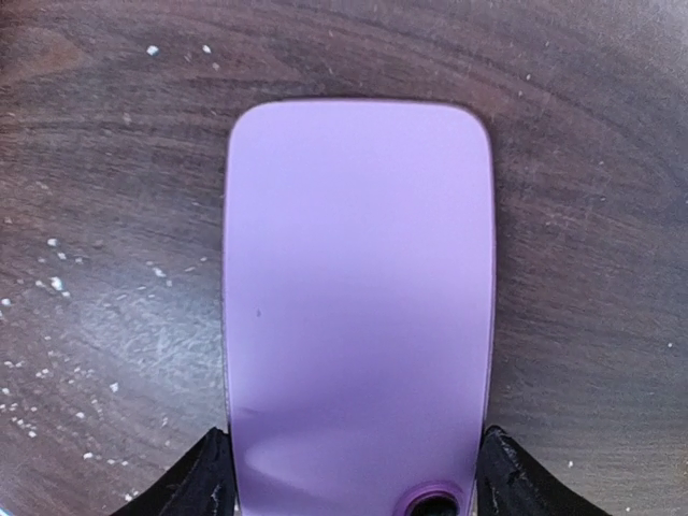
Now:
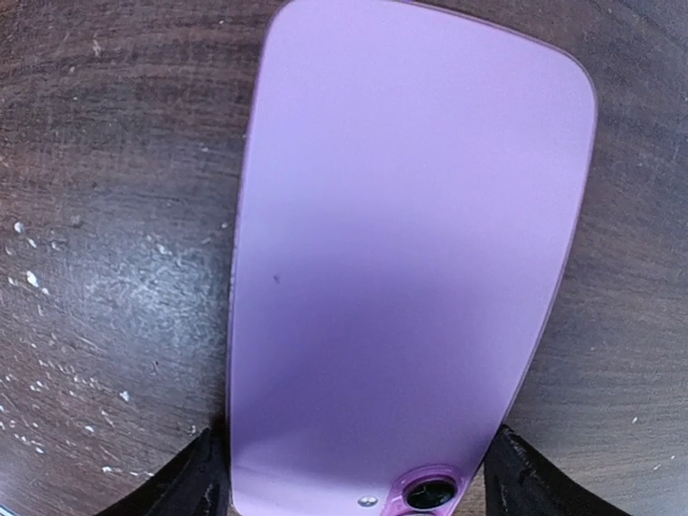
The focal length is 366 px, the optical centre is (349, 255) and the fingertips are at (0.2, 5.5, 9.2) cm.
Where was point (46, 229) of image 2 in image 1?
[75, 247]
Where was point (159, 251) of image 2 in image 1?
[156, 273]
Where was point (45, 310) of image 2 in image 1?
[63, 309]
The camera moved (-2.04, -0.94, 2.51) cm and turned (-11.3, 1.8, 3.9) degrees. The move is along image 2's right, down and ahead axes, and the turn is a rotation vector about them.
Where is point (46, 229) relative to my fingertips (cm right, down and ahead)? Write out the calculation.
Match in image 1: (75, 247)
Lens distortion: too large to triangulate
Estimated depth ≈ 7.4 cm
Right of the camera ≈ -8.1 cm
Down from the camera ≈ -0.7 cm
Offset = (right, down, depth) - fingertips = (-8.1, -0.7, 7.4) - (0.2, 5.5, 9.2) = (-8.3, -6.2, -1.8) cm
Would the fingertips close on that exact spot? no
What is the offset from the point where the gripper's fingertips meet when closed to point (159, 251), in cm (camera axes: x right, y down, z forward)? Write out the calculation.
Match in image 1: (156, 273)
Lens distortion: too large to triangulate
Estimated depth ≈ 7.7 cm
Right of the camera ≈ -4.4 cm
Down from the camera ≈ -0.1 cm
Offset = (right, down, depth) - fingertips = (-4.4, -0.1, 7.7) - (0.2, 5.5, 9.2) = (-4.6, -5.6, -1.5) cm
Would the fingertips close on that exact spot? no
